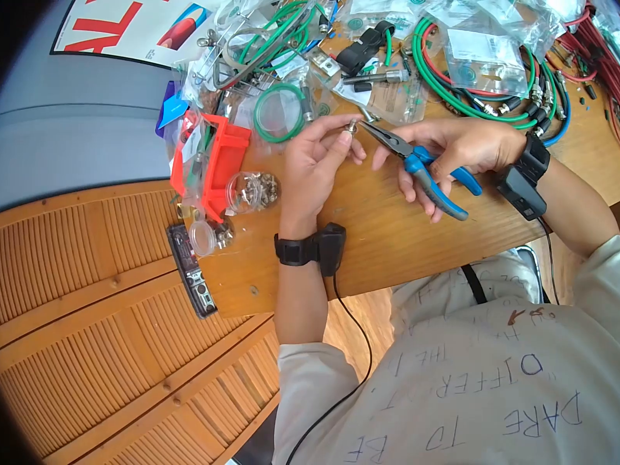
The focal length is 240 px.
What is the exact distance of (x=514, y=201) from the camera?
17.7 centimetres

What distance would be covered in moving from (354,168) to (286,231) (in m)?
0.135

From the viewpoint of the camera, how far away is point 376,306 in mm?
1171

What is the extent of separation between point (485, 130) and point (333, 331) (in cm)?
126.9

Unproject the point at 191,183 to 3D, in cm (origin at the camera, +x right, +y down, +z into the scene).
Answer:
(-19.1, -8.0, 34.5)

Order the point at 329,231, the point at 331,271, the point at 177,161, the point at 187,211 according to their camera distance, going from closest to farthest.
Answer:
the point at 329,231 < the point at 331,271 < the point at 177,161 < the point at 187,211

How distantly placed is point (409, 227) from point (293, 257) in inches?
6.23

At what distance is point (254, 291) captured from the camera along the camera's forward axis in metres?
0.452

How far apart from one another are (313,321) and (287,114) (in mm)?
323

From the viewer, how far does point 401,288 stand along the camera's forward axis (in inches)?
18.28

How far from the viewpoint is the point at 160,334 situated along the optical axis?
697 mm

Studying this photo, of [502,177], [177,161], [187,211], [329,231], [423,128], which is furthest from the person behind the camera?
[187,211]

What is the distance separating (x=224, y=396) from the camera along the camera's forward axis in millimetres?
778

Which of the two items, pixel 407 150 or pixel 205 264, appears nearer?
pixel 407 150

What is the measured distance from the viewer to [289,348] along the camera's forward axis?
1.123ft

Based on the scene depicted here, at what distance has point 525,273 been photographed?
0.335 meters

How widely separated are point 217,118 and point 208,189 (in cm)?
11.3

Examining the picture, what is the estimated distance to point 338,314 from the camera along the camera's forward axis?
1.231 m

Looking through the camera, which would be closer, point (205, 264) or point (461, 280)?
point (461, 280)

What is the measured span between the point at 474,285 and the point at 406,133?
300 mm

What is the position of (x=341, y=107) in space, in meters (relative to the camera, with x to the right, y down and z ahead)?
(0.042, -0.180, 0.309)

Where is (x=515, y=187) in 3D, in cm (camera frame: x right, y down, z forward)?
(20.0, -4.8, 16.8)

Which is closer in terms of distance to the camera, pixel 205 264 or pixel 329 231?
pixel 329 231
